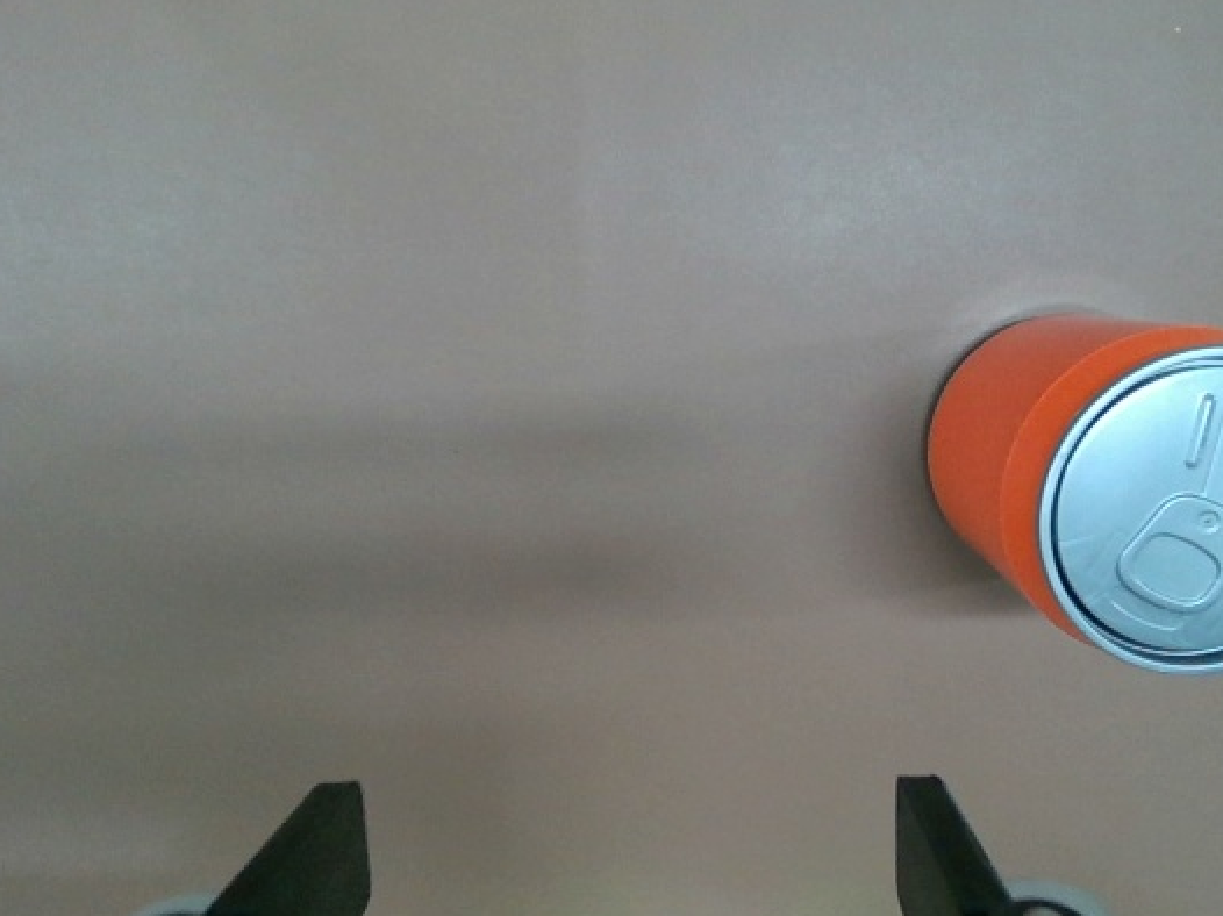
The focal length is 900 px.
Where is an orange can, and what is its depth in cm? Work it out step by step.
Location: (1168, 482)
Endpoints: (1080, 638), (1220, 329)
Apparent span = sqrt((1220 - 1080)**2 + (638 - 329)**2) = 339 px
Physical span ~ 17.1 cm
Distance from the camera = focal length * physical span / apparent span = 900 * 17.1 / 339 = 45.4 cm
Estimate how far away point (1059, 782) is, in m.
0.691
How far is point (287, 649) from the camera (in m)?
0.692
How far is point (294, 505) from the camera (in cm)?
66.8
